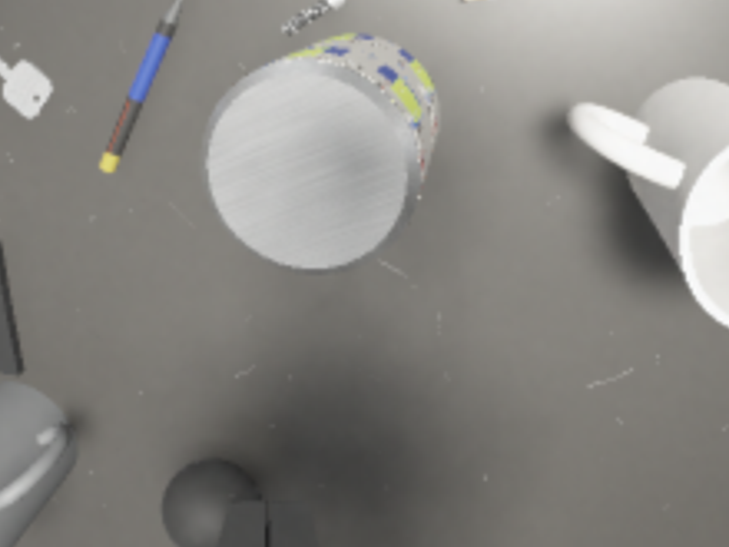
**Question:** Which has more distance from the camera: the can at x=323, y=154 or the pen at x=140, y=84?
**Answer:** The pen is deeper.

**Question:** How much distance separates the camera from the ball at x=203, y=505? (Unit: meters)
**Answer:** It's about 0.381 m away.

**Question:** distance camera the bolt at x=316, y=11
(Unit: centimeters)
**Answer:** About 31.6 cm.

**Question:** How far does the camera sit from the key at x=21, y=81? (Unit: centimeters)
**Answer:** 35.2 cm or so.

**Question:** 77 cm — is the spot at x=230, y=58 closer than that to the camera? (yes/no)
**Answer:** Yes

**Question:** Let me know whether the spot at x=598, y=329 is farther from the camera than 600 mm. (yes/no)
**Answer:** No

